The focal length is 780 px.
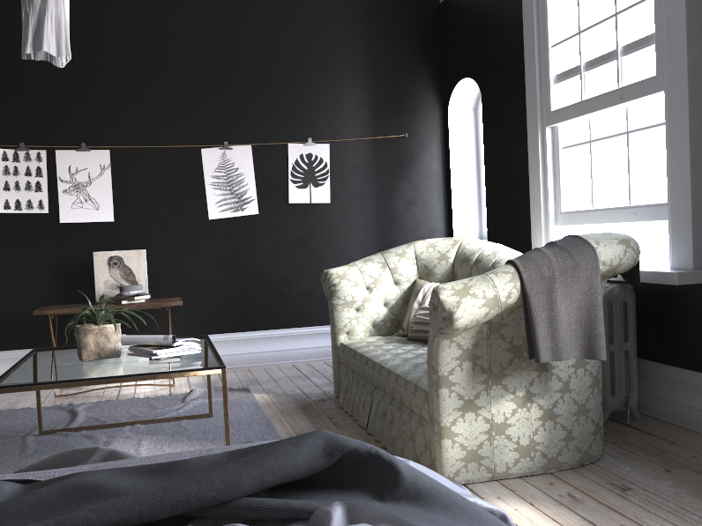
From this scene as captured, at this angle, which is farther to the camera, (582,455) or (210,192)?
(210,192)

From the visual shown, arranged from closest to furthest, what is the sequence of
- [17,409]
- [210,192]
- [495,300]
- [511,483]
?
[495,300] → [511,483] → [17,409] → [210,192]

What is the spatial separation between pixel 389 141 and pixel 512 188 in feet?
5.58

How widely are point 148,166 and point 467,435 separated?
15.2ft

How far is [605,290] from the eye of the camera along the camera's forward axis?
14.9 feet

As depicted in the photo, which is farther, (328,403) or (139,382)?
(139,382)

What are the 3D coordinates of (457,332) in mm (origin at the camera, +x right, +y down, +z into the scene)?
(465, 305, 3408)

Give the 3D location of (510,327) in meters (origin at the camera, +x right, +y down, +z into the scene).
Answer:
(0.74, 0.30, 3.59)

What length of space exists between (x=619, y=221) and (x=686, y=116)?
3.11 ft

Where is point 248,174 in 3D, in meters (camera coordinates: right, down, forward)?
(-0.97, -0.84, 7.40)

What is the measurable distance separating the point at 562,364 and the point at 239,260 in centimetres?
426

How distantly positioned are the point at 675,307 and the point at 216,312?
4271mm

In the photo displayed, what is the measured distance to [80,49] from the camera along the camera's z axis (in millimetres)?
7029

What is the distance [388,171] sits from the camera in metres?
7.73

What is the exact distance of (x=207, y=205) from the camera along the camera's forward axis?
288 inches

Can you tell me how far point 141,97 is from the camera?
7.16 metres

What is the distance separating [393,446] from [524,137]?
121 inches

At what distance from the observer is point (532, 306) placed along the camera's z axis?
3.37m

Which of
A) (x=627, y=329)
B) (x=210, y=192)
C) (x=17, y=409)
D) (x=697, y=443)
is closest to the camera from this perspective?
(x=697, y=443)

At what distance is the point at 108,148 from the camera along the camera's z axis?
7101mm

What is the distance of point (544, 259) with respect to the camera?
3442mm

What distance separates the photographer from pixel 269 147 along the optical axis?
293 inches

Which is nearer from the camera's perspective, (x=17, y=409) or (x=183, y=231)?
(x=17, y=409)
